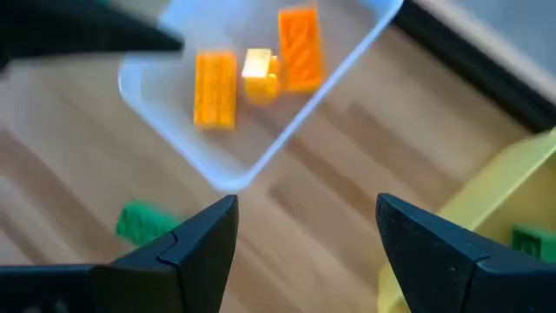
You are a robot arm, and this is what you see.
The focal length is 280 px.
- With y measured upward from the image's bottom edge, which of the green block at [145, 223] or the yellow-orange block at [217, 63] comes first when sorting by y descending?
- The yellow-orange block
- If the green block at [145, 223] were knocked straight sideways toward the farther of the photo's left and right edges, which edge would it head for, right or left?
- Right
